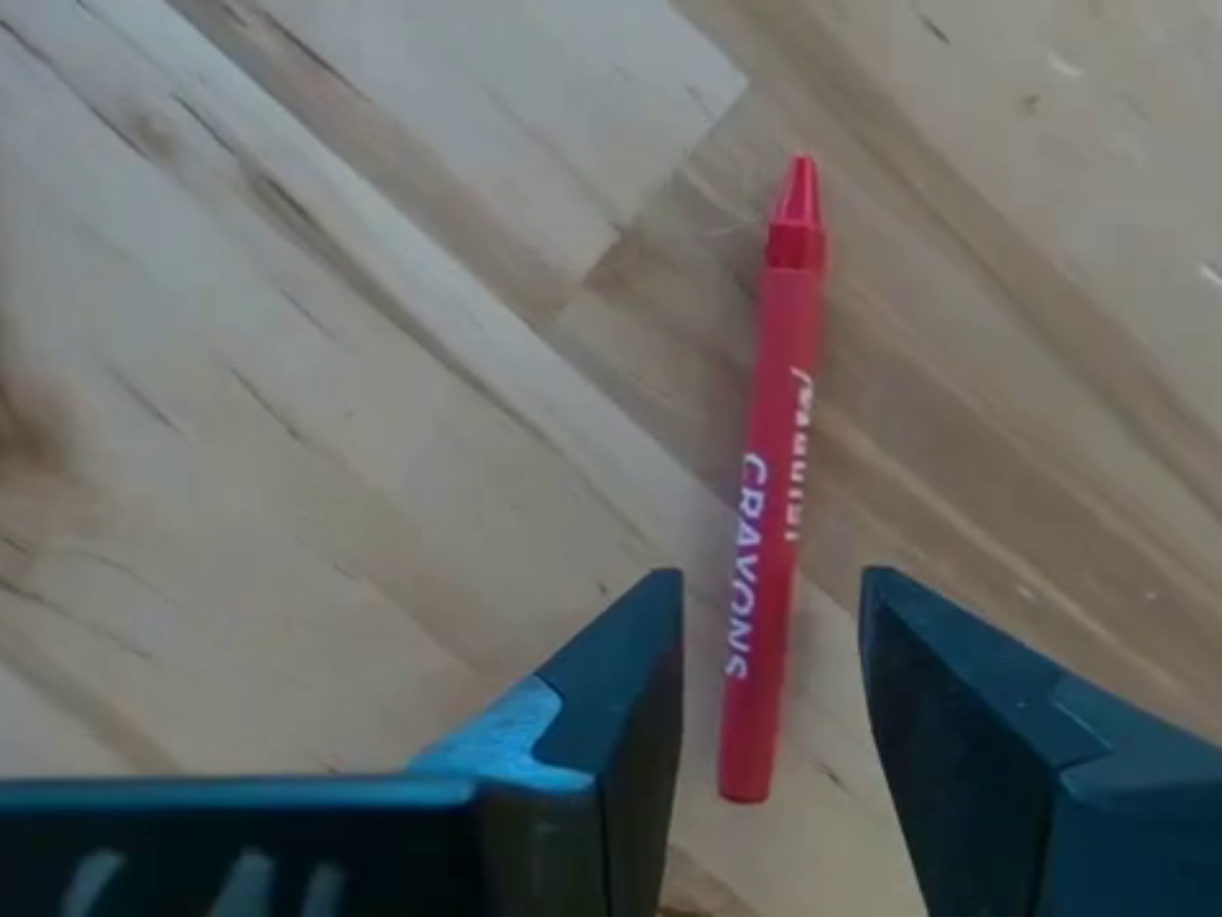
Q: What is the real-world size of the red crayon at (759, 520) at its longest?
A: 89 millimetres
